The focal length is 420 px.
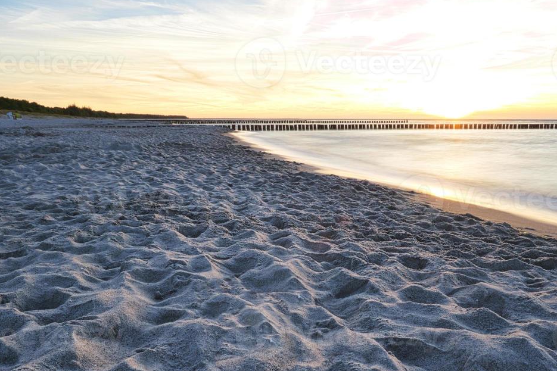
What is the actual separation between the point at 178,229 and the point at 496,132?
5917 centimetres

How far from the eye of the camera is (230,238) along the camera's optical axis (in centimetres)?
448

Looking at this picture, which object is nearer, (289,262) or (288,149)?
(289,262)

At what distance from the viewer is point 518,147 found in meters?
25.8

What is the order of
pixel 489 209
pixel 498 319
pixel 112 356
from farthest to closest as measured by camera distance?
pixel 489 209 → pixel 498 319 → pixel 112 356

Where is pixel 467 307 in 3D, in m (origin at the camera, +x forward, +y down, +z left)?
(2.91, 0.90, -1.39)

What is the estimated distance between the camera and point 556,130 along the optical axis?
66.2 metres

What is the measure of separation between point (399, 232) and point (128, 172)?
19.7 feet

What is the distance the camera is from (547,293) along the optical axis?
125 inches

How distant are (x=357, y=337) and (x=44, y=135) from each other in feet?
64.6

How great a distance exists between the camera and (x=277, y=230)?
16.1ft

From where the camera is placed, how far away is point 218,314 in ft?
9.02

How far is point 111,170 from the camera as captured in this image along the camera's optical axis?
355 inches

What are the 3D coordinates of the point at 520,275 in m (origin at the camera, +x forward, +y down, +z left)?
(3.65, 0.83, -2.23)

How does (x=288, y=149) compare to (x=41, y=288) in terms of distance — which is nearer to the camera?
(x=41, y=288)

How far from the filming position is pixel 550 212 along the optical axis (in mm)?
7551

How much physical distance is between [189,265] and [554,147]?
29.1 meters

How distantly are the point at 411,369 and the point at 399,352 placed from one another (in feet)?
0.59

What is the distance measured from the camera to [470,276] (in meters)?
3.51

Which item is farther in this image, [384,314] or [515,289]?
[515,289]

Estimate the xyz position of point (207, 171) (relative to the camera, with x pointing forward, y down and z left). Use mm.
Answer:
(9830, -306, 1621)

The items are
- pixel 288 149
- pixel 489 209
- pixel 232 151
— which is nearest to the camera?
pixel 489 209

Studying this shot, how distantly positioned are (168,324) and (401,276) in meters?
1.98
